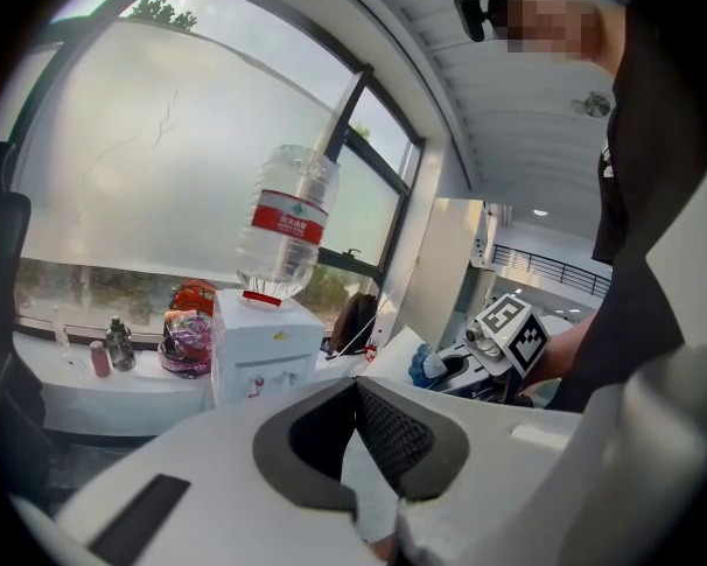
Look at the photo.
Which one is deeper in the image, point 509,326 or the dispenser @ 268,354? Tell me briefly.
Between the dispenser @ 268,354 and point 509,326, the more distant from the lens is the dispenser @ 268,354.

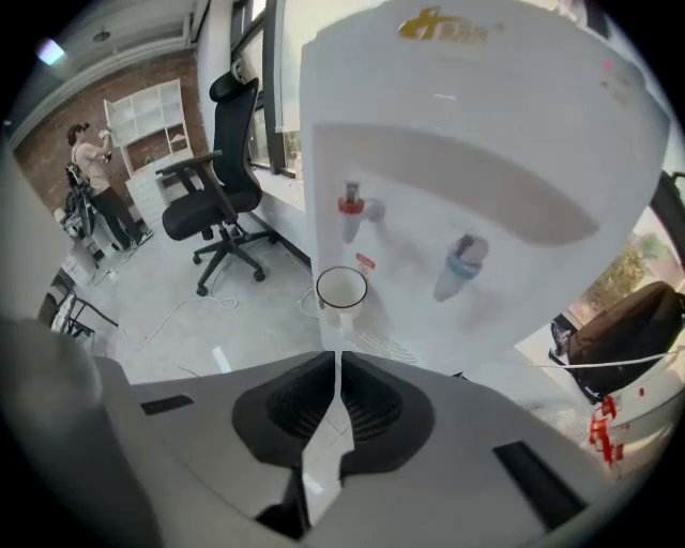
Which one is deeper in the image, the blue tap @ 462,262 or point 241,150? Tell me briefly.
Between point 241,150 and the blue tap @ 462,262, the more distant from the lens is point 241,150.

